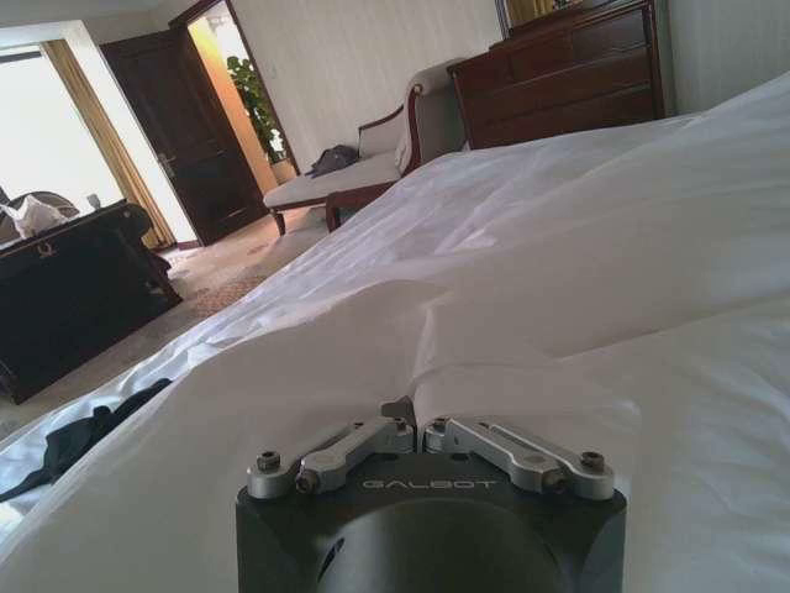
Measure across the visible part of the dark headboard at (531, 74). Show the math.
Physical size ≈ 110.4 cm
Opposite edges: (456, 87), (657, 54)
Apparent size = √((657 - 456)² + (87 - 54)²) = 204 px
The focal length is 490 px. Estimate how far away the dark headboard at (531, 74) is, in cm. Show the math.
Depth = focal length × physical size / apparent size = 490 × 110.4 / 204 = 265.2 cm
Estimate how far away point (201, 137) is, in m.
4.86
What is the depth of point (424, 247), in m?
0.99
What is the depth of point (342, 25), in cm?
369.6
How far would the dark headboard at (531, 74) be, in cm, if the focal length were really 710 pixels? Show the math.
Depth = focal length × physical size / apparent size = 710 × 110.4 / 204 = 384.2 cm
